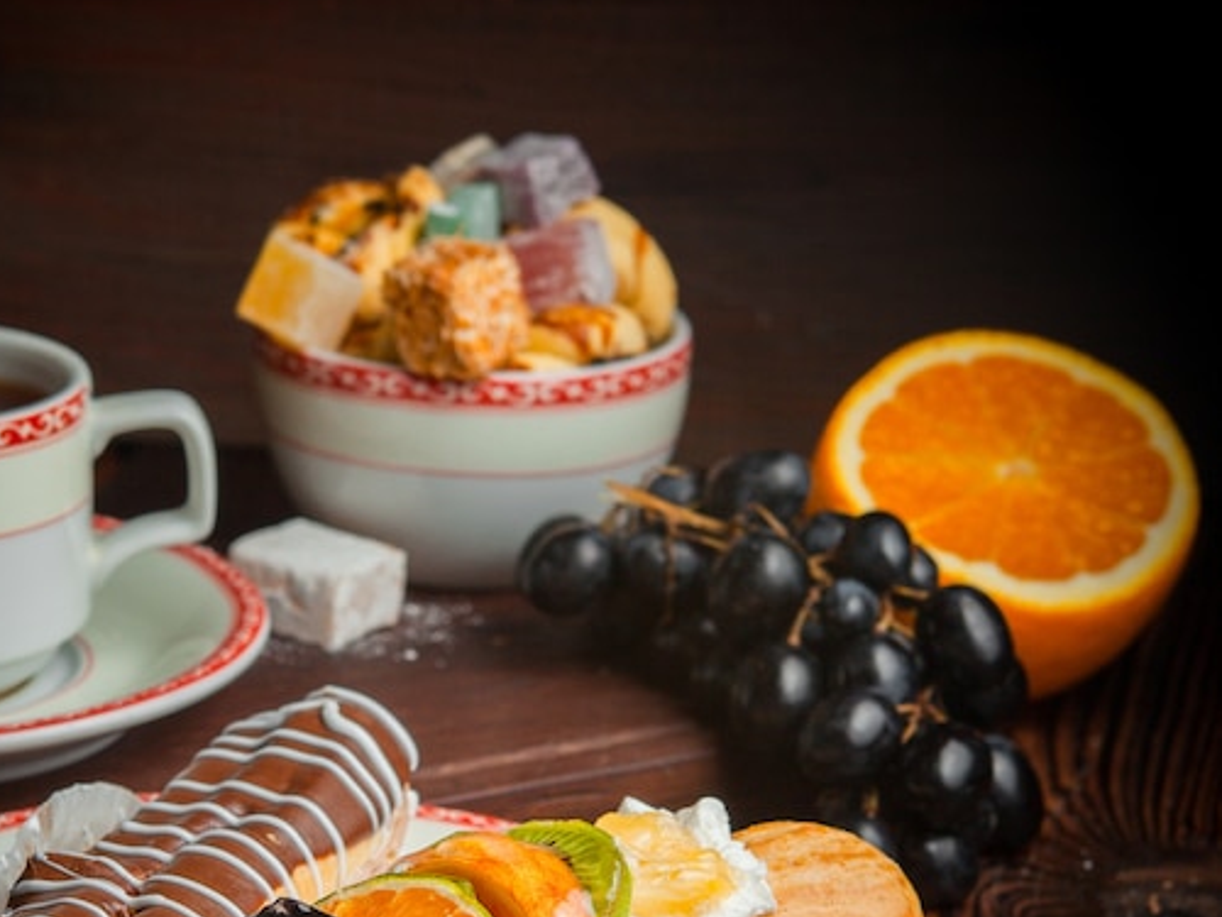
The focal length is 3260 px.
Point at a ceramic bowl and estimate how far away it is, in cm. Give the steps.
Pixel: (465, 448)
Endpoints: (274, 458), (675, 438)
Apparent span = √((675 − 274)² + (458 − 438)²) = 401 px
Actual span ≈ 9.2 cm
Distance from the camera = focal length × actual span ÷ apparent span = 3260 × 9.2 ÷ 401 = 74.8 cm
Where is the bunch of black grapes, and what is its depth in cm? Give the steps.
Pixel: (810, 651)
Endpoints: (560, 514), (1039, 822)
Apparent span = √((1039 − 560)² + (822 − 514)²) = 569 px
Actual span ≈ 11.7 cm
Distance from the camera = focal length × actual span ÷ apparent span = 3260 × 11.7 ÷ 569 = 67.0 cm
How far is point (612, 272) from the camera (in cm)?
76.1
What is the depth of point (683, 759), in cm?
68.1
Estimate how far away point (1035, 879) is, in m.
0.651
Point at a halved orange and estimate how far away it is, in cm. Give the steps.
Pixel: (1020, 487)
Endpoints: (863, 375), (1167, 590)
Apparent span = √((1167 − 863)² + (590 − 375)²) = 372 px
Actual span ≈ 8.3 cm
Distance from the camera = focal length × actual span ÷ apparent span = 3260 × 8.3 ÷ 372 = 72.7 cm
